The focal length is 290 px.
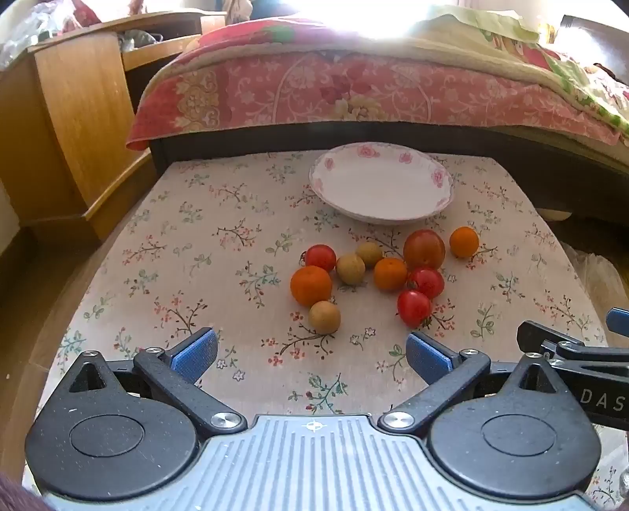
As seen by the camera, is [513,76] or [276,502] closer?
[276,502]

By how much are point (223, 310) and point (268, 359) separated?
66mm

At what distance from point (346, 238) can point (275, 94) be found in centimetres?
26.8

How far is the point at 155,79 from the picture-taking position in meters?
0.39

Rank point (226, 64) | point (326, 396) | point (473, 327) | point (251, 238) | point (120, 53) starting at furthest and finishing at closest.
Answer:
point (120, 53) → point (226, 64) → point (251, 238) → point (473, 327) → point (326, 396)

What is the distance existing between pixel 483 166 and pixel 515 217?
0.429 ft

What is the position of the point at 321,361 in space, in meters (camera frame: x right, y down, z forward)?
(0.006, 0.074, 0.221)

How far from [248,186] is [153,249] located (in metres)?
0.16

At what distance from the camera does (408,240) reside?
0.27 m

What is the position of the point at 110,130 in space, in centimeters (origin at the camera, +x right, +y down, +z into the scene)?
(-60.9, -40.5, 65.8)

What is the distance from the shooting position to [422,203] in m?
0.34

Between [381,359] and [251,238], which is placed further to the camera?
[251,238]

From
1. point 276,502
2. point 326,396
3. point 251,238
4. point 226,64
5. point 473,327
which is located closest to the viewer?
point 276,502

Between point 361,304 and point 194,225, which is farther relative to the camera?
point 194,225

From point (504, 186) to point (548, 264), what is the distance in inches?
6.32

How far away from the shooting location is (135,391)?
0.08 meters

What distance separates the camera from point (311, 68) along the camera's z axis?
0.38 m

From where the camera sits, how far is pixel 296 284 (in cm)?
24.6

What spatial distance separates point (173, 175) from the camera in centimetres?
42.7

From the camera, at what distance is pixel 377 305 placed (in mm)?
255

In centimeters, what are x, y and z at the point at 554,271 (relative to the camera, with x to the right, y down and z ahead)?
(28.3, 0.6, 26.1)

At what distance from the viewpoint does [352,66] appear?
372 mm

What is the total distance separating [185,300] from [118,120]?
80.0 cm
